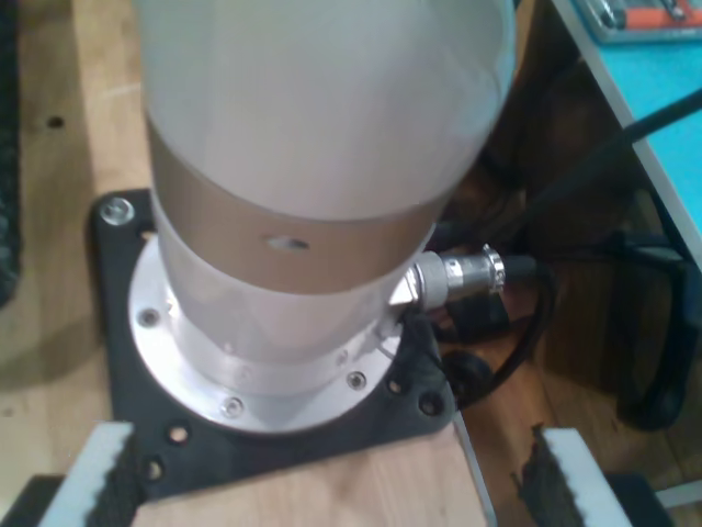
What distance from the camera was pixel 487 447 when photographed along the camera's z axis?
1.054m

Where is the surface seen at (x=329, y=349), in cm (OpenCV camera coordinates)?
(-0.9, 3.1, 25.4)

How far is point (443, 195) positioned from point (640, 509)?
81 mm

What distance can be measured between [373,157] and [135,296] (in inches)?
7.19

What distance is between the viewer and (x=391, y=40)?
0.396 feet

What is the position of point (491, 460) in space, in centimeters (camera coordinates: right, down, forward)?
(21.7, 29.8, 104.5)

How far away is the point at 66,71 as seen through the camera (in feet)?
1.144

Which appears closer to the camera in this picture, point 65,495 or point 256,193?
point 65,495

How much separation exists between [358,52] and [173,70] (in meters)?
0.039

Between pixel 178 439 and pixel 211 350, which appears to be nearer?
pixel 211 350

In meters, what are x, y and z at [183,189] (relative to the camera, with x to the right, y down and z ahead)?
(-0.041, -0.019, 0.161)

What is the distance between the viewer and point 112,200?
313 millimetres

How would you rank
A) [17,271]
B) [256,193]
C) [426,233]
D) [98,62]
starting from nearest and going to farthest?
1. [256,193]
2. [426,233]
3. [17,271]
4. [98,62]

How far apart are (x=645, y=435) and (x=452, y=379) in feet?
3.146

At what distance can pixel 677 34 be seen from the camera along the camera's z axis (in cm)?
79.4

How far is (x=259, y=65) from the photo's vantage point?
122 millimetres

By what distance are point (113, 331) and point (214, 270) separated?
0.120 metres

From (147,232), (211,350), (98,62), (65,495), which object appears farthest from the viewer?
(98,62)

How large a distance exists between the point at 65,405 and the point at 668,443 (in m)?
1.097

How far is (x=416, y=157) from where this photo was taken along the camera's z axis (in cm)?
14.0

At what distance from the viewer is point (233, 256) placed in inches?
6.94

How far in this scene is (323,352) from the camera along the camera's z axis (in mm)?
253

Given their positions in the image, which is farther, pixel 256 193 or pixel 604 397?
pixel 604 397
